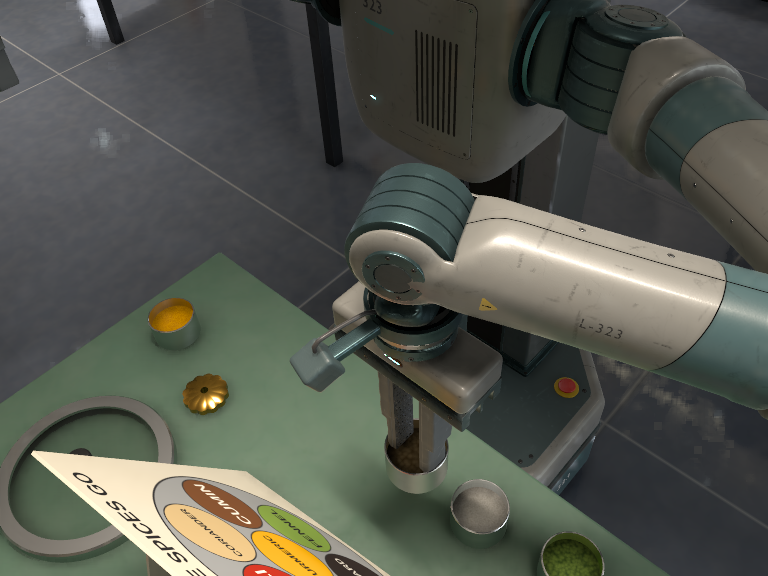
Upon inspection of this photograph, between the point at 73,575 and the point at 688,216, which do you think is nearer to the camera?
the point at 73,575

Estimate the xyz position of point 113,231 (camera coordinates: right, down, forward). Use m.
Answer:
(-0.815, -0.170, 2.177)

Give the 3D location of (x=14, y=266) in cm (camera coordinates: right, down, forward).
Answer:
(-107.1, -6.2, 209.5)

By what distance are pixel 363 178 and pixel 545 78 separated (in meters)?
1.54

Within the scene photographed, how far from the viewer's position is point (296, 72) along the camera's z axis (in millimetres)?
2738

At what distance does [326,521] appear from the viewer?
29.54 inches

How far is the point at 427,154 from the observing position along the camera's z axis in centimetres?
94.9

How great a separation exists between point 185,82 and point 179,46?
0.922ft

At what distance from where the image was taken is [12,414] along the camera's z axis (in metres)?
0.86

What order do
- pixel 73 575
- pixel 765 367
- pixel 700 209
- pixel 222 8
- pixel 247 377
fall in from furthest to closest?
pixel 222 8 → pixel 247 377 → pixel 73 575 → pixel 700 209 → pixel 765 367

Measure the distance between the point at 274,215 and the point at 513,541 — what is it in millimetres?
1609

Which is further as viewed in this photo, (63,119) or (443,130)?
(63,119)

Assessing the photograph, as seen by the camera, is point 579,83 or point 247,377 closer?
point 579,83

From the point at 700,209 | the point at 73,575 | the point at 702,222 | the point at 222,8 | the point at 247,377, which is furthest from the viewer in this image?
the point at 222,8

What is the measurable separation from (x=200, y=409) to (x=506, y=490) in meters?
0.36

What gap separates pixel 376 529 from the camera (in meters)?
0.74

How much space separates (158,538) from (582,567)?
401 millimetres

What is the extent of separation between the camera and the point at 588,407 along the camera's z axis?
1.39 metres

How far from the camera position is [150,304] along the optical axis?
3.173ft

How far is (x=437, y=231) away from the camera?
16.39 inches

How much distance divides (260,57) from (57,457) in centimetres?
252.5

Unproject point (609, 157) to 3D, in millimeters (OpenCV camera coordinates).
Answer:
(720, -417, 2308)

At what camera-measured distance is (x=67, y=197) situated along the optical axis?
2.30 m
